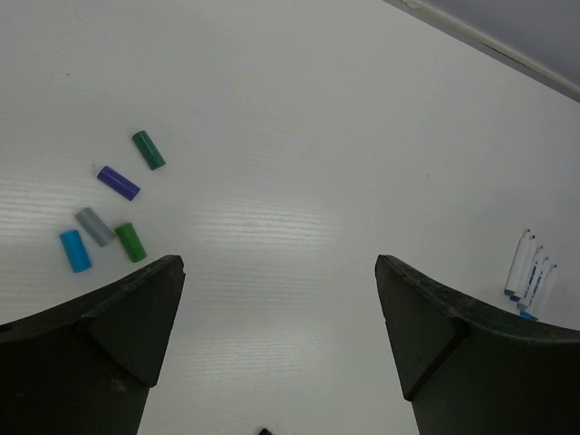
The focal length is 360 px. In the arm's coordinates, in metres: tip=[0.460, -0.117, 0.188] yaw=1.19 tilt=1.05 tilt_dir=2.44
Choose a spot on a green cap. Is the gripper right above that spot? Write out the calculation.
Green cap: pixel (128, 236)
Where the gripper would land: (188, 255)
Gap right in the picture: about -0.047 m
Gap up in the picture: about 0.015 m
Picture right, in the arm's axes = (cos(yaw), sin(yaw)) = (cos(1.19), sin(1.19)) = (0.372, 0.928)
Picture up, in the arm's axes = (-sin(yaw), cos(yaw)) = (-0.928, 0.372)
Move = gap right * picture right + gap up * picture up = -0.047 * (0.372, 0.928) + 0.015 * (-0.928, 0.372) = (-0.031, -0.038) m
New position = tip + move = (0.460, -0.117) + (-0.031, -0.038) = (0.429, -0.155) m
Distance to move = sqrt((-0.031)^2 + (-0.038)^2) = 0.049 m
Lined up (within 0.02 m)? 0.049 >= 0.02, so no
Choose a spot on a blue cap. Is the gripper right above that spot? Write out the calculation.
Blue cap: pixel (79, 260)
Where the gripper would land: (188, 255)
Gap right in the picture: about -0.079 m
Gap up in the picture: about -0.002 m
Picture right, in the arm's axes = (cos(yaw), sin(yaw)) = (cos(1.19), sin(1.19)) = (0.372, 0.928)
Picture up, in the arm's axes = (-sin(yaw), cos(yaw)) = (-0.928, 0.372)
Move = gap right * picture right + gap up * picture up = -0.079 * (0.372, 0.928) + (-0.002) * (-0.928, 0.372) = (-0.028, -0.074) m
New position = tip + move = (0.460, -0.117) + (-0.028, -0.074) = (0.432, -0.191) m
Distance to move = sqrt((-0.028)^2 + (-0.074)^2) = 0.079 m
Lined up (within 0.02 m)? 0.079 >= 0.02, so no
